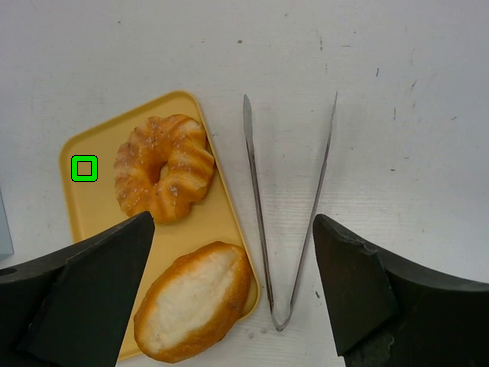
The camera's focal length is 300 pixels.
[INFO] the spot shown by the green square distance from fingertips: 36 centimetres
